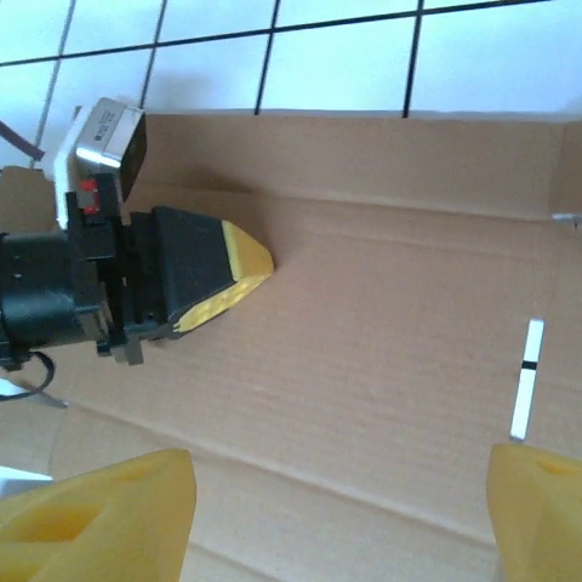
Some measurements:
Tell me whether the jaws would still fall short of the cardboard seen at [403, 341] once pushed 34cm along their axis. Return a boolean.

False

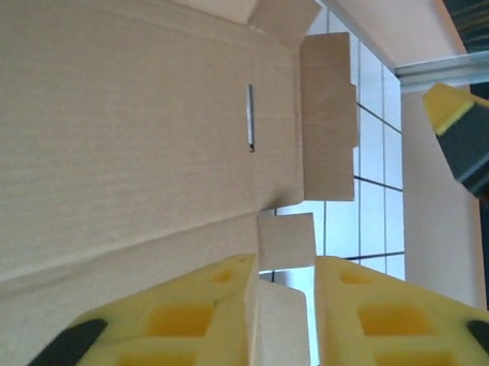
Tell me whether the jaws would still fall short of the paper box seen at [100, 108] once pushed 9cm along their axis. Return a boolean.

True

